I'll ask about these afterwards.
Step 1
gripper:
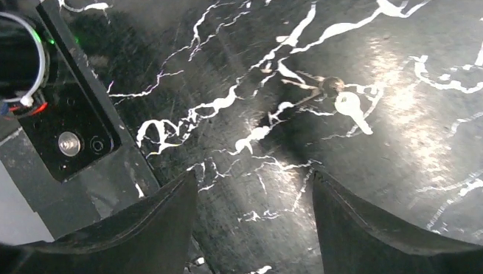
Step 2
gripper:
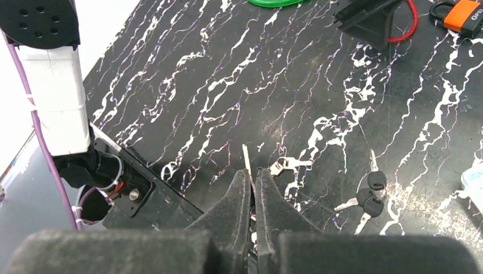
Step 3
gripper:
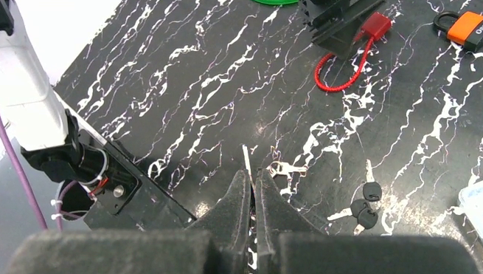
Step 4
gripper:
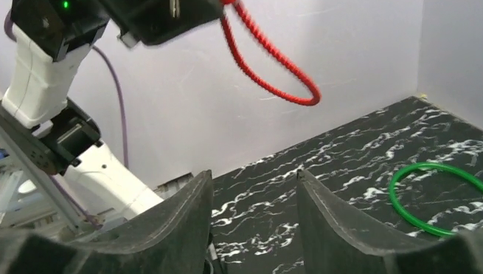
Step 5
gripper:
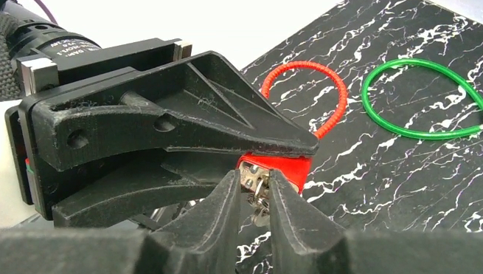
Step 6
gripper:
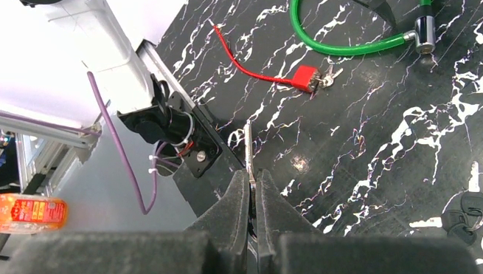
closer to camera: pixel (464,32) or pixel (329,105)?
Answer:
pixel (464,32)
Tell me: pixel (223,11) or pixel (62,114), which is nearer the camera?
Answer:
pixel (223,11)
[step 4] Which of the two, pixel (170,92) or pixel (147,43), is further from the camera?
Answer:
pixel (170,92)
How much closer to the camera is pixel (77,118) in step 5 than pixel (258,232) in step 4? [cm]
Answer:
56.5cm
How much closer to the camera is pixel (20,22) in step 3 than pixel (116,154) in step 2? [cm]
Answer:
30.4cm
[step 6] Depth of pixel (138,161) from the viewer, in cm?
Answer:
approximately 68.5cm
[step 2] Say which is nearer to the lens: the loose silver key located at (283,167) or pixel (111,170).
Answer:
the loose silver key located at (283,167)
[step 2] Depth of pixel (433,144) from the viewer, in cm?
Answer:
approximately 38.5cm
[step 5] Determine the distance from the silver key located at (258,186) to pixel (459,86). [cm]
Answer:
approximately 60.5cm
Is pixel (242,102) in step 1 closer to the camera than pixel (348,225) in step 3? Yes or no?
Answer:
yes
